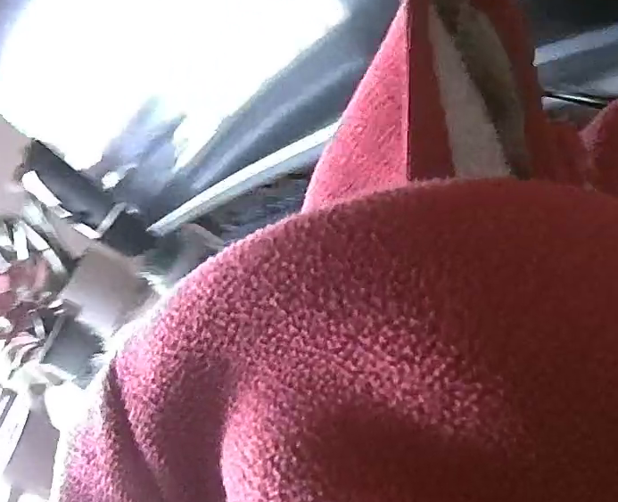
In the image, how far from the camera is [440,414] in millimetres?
76

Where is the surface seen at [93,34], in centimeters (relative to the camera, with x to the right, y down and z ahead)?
(-15.5, -16.1, 44.9)

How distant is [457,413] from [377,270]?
2.1cm

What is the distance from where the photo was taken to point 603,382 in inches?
2.91

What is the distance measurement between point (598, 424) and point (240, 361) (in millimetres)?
49

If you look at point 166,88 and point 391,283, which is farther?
point 166,88

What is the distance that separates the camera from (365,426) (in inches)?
3.10

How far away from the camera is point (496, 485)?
71 mm

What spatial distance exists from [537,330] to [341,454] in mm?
28

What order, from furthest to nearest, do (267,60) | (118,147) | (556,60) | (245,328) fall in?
(118,147) → (267,60) → (556,60) → (245,328)

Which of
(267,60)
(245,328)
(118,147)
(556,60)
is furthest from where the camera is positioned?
(118,147)

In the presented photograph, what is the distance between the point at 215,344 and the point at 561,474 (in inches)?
2.01

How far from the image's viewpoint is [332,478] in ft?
0.253

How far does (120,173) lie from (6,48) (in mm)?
180

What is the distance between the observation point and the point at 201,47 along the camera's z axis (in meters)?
0.391

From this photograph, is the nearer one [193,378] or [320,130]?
[193,378]

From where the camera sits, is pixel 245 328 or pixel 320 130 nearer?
pixel 245 328

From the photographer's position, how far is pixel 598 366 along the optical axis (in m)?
0.075

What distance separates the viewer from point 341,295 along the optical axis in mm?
86

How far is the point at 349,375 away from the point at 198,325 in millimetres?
27

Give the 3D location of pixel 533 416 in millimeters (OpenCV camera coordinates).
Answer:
(26, 19, 73)

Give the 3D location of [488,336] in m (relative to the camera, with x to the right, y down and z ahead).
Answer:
(0.022, 0.010, 0.078)

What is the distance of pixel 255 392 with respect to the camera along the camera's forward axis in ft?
0.292
